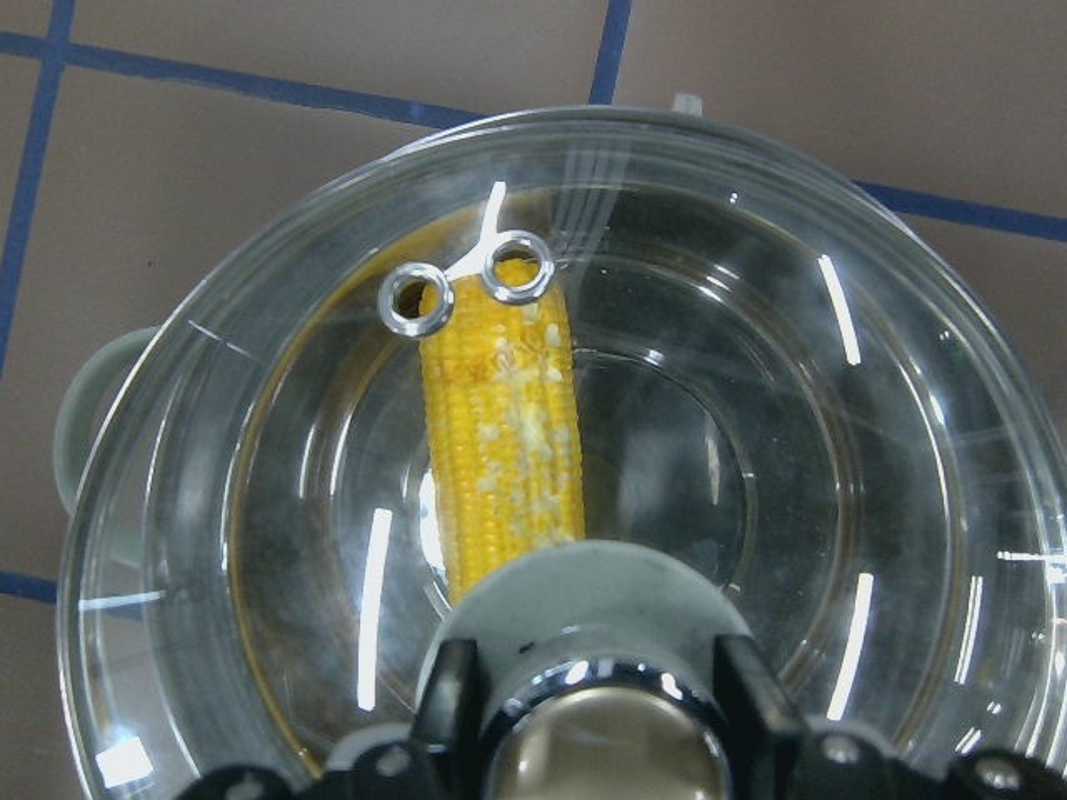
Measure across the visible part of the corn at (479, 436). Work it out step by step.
Actual size ≈ 4.8 cm
Endpoints: (428, 441), (576, 428)
Size in the image = √((576 - 428)² + (441 - 428)²) = 149 px
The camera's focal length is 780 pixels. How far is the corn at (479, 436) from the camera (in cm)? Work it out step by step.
Depth = focal length × actual size / size in the image = 780 × 4.8 / 149 = 25.1 cm
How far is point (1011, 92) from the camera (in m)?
0.333
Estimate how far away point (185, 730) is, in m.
0.199
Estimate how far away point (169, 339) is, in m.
0.194
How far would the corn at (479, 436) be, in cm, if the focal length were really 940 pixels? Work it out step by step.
Depth = focal length × actual size / size in the image = 940 × 4.8 / 149 = 30.3 cm
